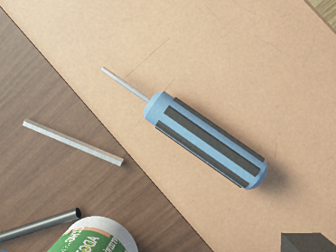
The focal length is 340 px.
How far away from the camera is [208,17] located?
0.610ft

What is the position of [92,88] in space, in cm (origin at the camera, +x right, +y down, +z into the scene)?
(-4.5, -2.2, 20.2)

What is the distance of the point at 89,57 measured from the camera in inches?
7.85

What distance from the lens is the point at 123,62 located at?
0.646 feet

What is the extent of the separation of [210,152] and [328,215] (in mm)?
77

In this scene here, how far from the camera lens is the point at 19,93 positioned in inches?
8.20

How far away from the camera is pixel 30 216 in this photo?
0.727 feet

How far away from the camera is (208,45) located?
0.19 meters

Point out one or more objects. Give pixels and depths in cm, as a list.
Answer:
- screwdriver (201, 137): 17.7 cm

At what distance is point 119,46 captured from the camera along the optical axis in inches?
7.70

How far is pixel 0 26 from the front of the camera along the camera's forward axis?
203 millimetres

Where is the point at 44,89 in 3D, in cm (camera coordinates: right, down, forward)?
(-7.5, -2.2, 20.5)
